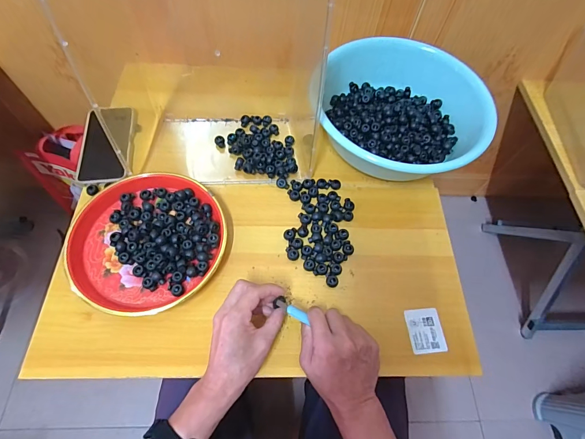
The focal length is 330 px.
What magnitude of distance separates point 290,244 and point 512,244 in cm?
93.8

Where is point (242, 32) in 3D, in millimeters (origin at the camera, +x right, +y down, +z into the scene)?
(-96, -360, 628)

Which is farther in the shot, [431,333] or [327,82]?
[327,82]

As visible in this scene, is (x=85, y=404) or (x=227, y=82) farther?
(x=85, y=404)

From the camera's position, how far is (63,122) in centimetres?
80.5

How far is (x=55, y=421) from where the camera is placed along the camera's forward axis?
0.784 m

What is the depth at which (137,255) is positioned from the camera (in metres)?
0.473

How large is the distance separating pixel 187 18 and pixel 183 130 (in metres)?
0.212

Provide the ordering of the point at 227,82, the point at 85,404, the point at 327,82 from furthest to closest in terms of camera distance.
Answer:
the point at 85,404 → the point at 227,82 → the point at 327,82

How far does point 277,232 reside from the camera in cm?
51.2

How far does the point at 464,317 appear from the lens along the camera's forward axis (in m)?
0.465

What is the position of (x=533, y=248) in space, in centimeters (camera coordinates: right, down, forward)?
(75.0, 9.1, 102.0)

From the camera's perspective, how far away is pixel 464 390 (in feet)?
2.797

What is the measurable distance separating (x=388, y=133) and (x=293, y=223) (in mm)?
227

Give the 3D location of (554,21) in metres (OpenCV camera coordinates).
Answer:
(0.488, -0.371, 0.611)

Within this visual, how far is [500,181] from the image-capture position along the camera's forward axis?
1021 millimetres

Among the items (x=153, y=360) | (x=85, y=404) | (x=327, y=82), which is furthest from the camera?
(x=85, y=404)

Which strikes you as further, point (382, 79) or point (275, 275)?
point (382, 79)

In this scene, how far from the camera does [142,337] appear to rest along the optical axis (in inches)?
17.40

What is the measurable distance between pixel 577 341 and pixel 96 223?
4.155 ft

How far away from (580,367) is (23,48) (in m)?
1.531

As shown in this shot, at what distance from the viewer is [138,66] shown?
64.9 centimetres

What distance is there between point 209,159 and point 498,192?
3.045ft
